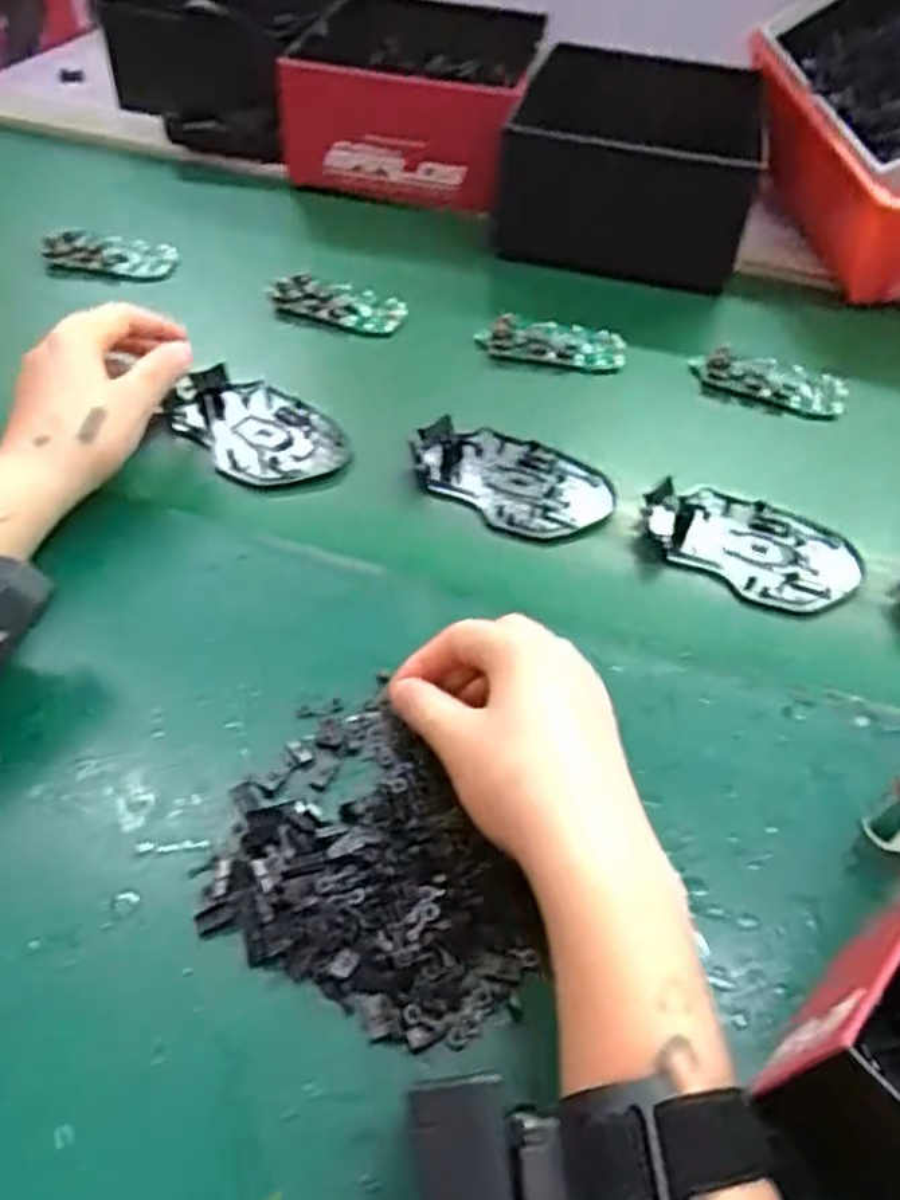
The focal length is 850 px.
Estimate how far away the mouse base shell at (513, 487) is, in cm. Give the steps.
Endpoints: (409, 444), (616, 507)
Actual size: about 12.3 cm
Size in pixels = sqrt((616 - 409)^2 + (507 - 444)^2) = 216 px
Distance = focal length * actual size / size in pixels = 850 * 12.3 / 216 = 48.4 cm
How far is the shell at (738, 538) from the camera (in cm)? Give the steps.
Endpoints: (641, 507), (856, 592)
Actual size: about 12.4 cm
Size in pixels = sqrt((856 - 641)^2 + (592 - 507)^2) = 231 px
Distance = focal length * actual size / size in pixels = 850 * 12.4 / 231 = 45.6 cm
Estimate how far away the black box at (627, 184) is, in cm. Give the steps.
Endpoints: (501, 150), (757, 185)
Actual size: about 20.3 cm
Size in pixels = sqrt((757 - 501)^2 + (185 - 150)^2) = 258 px
Distance = focal length * actual size / size in pixels = 850 * 20.3 / 258 = 66.9 cm
